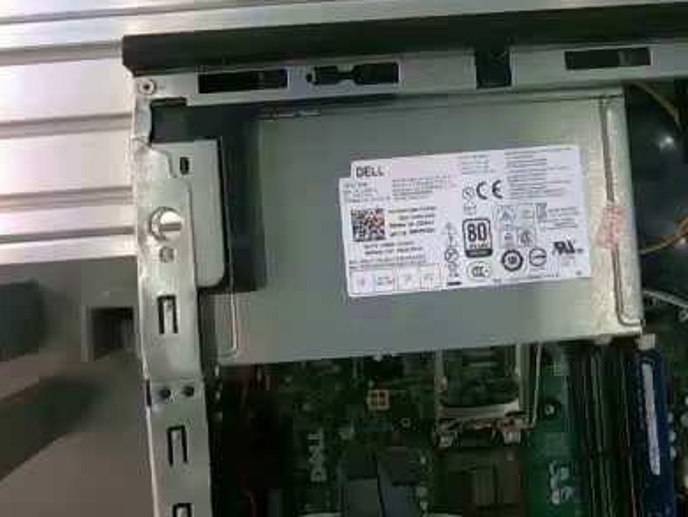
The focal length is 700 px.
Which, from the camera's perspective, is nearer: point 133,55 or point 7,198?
point 133,55

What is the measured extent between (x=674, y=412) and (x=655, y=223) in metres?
0.098

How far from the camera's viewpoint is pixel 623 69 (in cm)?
21.3

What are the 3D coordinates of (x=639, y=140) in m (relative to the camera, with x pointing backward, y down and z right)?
(-0.376, -0.064, 0.159)

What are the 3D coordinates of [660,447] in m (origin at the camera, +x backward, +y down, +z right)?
(-0.345, 0.091, 0.153)

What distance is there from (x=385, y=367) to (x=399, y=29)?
7.79 inches

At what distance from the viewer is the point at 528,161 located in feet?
0.726

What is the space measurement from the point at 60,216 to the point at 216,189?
0.666ft

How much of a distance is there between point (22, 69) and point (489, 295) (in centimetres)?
29.0

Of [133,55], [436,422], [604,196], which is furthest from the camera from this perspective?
[436,422]

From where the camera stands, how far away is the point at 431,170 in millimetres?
220

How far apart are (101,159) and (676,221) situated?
31.1 centimetres

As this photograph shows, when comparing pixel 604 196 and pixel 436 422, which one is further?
pixel 436 422

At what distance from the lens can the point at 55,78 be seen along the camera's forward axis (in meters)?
0.372

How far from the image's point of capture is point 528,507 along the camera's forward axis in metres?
0.367

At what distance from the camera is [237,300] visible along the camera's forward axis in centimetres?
21.8

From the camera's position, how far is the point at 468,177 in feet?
0.724

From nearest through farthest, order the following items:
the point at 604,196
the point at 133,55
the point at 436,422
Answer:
1. the point at 133,55
2. the point at 604,196
3. the point at 436,422

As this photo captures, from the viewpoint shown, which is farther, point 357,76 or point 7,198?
point 7,198

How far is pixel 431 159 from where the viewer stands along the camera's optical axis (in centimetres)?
22.0

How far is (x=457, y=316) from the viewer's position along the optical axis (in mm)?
222

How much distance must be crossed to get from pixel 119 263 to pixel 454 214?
0.704 ft

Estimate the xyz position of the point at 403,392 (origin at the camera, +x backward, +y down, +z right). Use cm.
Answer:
(-36.2, 6.8, 3.0)
